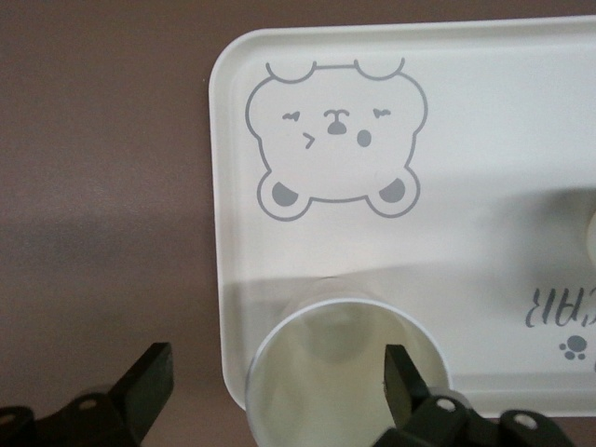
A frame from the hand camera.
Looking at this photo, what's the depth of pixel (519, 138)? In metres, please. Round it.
0.20
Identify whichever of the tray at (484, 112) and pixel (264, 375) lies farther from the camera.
tray at (484, 112)
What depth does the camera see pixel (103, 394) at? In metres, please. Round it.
0.11
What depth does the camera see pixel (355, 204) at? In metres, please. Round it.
0.21
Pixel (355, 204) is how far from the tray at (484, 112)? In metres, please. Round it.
0.09
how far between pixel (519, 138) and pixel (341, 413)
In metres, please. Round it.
0.18
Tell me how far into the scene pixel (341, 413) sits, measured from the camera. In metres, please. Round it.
0.18
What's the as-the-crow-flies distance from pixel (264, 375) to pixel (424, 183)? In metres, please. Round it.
0.13
